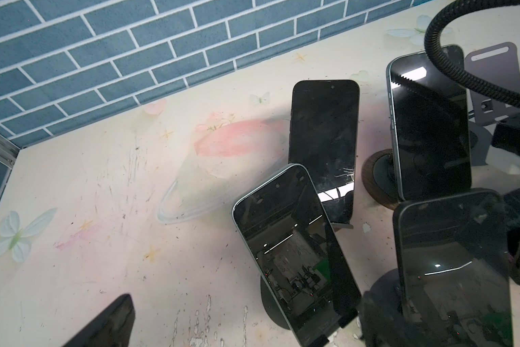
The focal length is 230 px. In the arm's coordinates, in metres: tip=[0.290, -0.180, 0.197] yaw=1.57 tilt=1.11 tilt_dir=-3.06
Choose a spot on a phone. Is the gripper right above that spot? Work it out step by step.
Phone: at (279, 214)
Spot straight below the gripper: (268, 333)
Offset right in the image: about 0.020 m
Offset up in the image: about 0.067 m
Image right, in the arm's axes = (cos(yaw), sin(yaw)) = (cos(1.57), sin(1.57)) = (0.001, 1.000)
Image up, in the arm's axes = (-sin(yaw), cos(yaw)) = (-1.000, 0.001)
Move = offset right * image right + offset up * image up = 0.020 * (0.001, 1.000) + 0.067 * (-1.000, 0.001) = (-0.067, 0.020) m
New position = tip + move = (0.290, -0.180) + (-0.067, 0.020) = (0.223, -0.160) m
Distance to move = sqrt((-0.067)^2 + 0.020^2) = 0.070 m
Lined up (within 0.02 m)? 0.070 >= 0.02, so no
